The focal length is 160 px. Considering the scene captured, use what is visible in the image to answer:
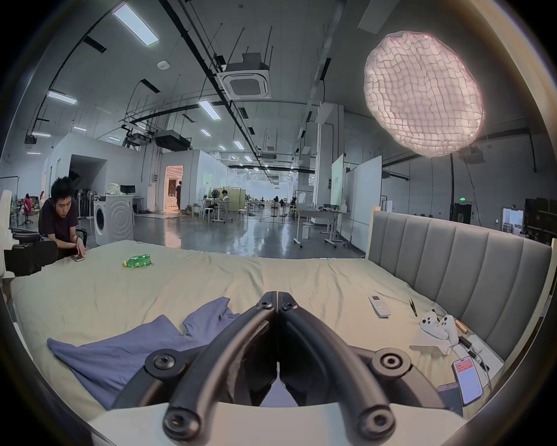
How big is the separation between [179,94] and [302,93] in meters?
4.374

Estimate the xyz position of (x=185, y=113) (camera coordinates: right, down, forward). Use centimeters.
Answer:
(-399.2, -471.5, 531.1)

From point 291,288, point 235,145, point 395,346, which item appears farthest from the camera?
point 235,145

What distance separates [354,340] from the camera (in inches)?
14.09

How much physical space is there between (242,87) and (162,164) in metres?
5.840

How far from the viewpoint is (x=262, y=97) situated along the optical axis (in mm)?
3095

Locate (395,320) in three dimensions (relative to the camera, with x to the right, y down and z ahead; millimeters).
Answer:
(405, 338, 413)

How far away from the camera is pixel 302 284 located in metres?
0.704

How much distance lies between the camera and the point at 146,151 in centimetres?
543.0

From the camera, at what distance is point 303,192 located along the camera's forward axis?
7.165 m

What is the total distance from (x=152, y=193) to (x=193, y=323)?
798.7 centimetres

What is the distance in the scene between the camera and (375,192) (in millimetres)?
2514

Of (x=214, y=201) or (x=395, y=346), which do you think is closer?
(x=395, y=346)

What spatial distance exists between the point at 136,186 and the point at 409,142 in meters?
8.696

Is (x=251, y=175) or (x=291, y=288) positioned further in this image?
(x=251, y=175)

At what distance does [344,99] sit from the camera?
4.636m

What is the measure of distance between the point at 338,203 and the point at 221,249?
2855mm

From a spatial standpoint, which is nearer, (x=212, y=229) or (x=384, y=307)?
(x=384, y=307)

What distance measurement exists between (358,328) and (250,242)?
309.4 cm

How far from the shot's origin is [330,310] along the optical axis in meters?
0.514

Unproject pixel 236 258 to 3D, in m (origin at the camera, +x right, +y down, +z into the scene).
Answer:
(-0.263, 0.216, 0.984)

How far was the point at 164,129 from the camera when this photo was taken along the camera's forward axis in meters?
5.449

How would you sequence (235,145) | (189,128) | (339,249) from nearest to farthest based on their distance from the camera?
(339,249) < (189,128) < (235,145)
